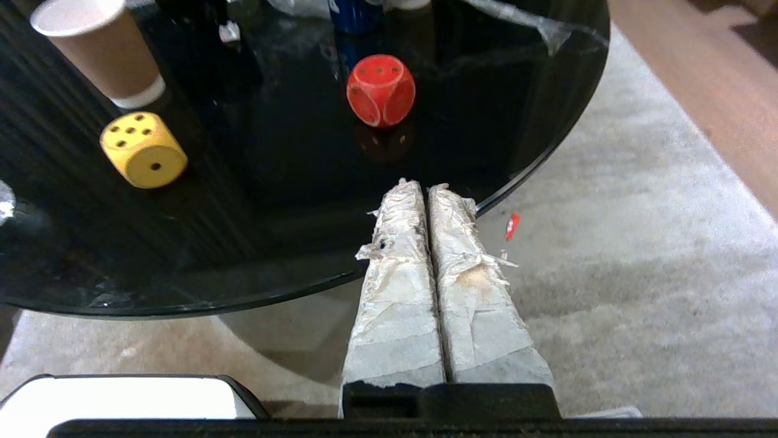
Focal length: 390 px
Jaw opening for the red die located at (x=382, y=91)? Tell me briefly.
Approximately 2.6 in.
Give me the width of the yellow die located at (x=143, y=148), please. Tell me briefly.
My estimate is 2.1 in.
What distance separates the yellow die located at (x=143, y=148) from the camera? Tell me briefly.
Somewhere near 12.9 in.
